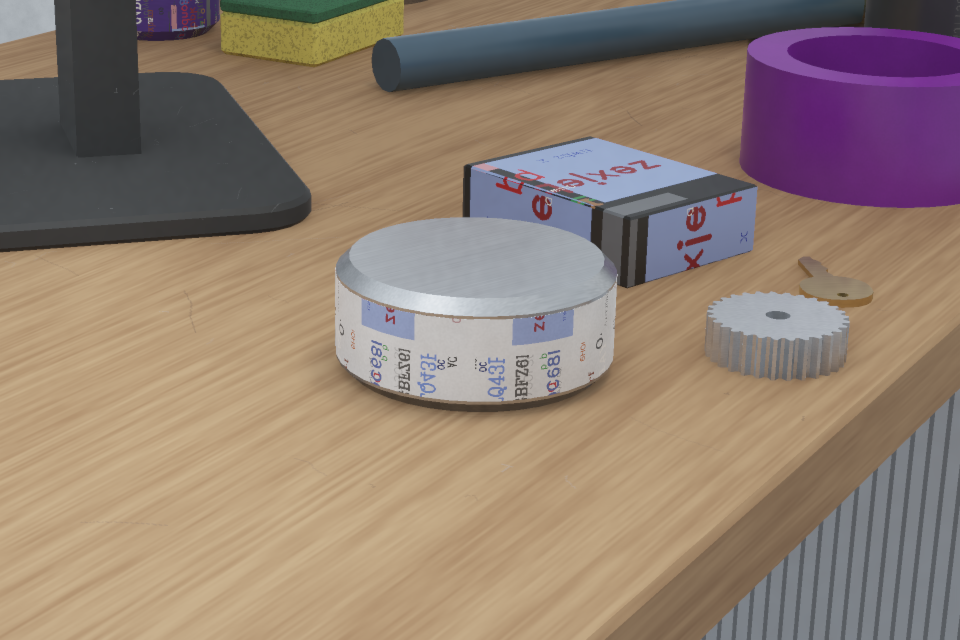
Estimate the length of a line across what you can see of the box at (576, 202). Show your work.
Physical size: about 10.7 cm
Endpoints: (463, 169), (746, 252)
Size in pixels = sqrt((746 - 463)^2 + (252 - 169)^2) = 295 px
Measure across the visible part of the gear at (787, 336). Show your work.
Physical size: about 4.3 cm
Endpoints: (706, 331), (847, 341)
Size in pixels = sqrt((847 - 706)^2 + (341 - 331)^2) = 141 px
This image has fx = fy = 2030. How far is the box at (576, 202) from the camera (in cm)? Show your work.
Distance = focal length * physical size / size in pixels = 2030 * 10.7 / 295 = 73.6 cm
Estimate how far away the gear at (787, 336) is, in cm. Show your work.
Distance = focal length * physical size / size in pixels = 2030 * 4.3 / 141 = 61.9 cm
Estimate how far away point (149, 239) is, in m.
0.728
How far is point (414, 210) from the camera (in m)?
0.772
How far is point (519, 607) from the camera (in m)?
0.478
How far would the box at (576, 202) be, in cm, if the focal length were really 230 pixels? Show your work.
Distance = focal length * physical size / size in pixels = 230 * 10.7 / 295 = 8.3 cm
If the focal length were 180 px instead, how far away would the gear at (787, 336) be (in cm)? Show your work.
Distance = focal length * physical size / size in pixels = 180 * 4.3 / 141 = 5.5 cm
